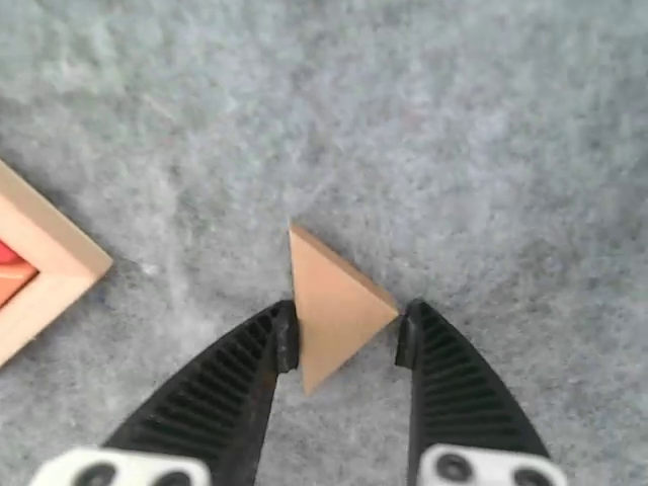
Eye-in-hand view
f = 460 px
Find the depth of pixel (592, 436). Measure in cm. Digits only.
13.9
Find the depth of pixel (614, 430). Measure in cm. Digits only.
13.8
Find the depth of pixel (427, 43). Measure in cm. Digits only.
9.1
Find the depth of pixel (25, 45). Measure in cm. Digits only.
9.0
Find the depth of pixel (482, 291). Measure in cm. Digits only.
11.6
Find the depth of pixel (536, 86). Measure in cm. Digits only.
9.4
